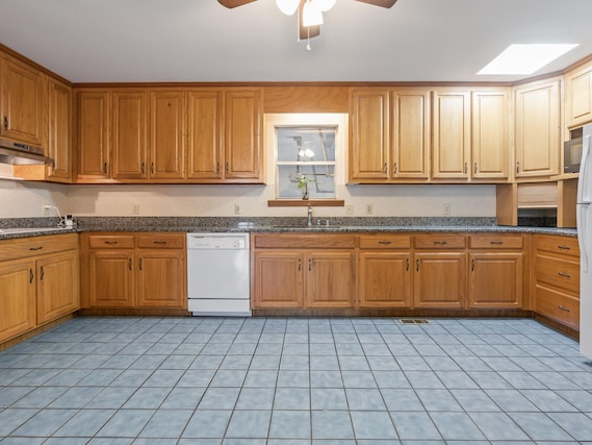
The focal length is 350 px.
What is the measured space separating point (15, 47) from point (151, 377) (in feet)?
9.54

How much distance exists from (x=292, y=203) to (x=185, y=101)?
1583 mm

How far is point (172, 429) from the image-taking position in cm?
167

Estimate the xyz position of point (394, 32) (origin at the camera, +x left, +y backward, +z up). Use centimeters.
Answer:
(-76, -264, 145)

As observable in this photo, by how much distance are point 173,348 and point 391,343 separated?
1.72 m

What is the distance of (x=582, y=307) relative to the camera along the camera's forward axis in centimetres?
239

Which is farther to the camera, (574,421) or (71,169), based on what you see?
(71,169)

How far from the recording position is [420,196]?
396cm

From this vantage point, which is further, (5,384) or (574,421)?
(5,384)

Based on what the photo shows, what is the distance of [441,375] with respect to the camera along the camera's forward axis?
220cm

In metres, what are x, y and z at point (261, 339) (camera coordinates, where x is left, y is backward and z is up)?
(0.28, -2.88, -0.97)

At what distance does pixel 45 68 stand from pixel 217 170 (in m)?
1.84

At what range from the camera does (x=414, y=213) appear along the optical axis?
3.96 metres

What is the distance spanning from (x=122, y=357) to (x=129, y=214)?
198 centimetres

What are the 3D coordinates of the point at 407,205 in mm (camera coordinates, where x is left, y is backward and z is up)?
(-1287, -3965, 193)

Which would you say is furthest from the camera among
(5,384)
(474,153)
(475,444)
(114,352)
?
(474,153)

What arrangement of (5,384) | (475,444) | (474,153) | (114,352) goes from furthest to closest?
(474,153), (114,352), (5,384), (475,444)

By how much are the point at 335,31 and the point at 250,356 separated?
251 centimetres

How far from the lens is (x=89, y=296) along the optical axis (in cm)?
351

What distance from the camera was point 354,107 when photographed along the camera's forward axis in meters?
3.65

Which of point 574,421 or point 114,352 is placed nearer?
point 574,421

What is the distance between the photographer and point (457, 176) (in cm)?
365

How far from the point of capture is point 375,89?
143 inches
